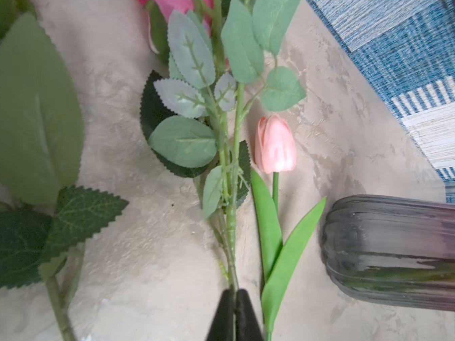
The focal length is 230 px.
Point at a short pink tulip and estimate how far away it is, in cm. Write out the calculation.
Position in the image: (274, 156)
Edge pixels: (255, 145), (294, 141)
Size in pixels = √((294 − 255)² + (145 − 141)²) = 39 px
Real size ≈ 3.1 cm
Distance from the camera = focal length × real size ÷ size in pixels = 230 × 3.1 ÷ 39 = 18.3 cm
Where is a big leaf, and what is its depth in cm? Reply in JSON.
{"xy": [28, 110], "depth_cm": 9.0}
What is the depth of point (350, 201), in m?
0.235
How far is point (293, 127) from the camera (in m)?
0.236
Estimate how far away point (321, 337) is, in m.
0.223
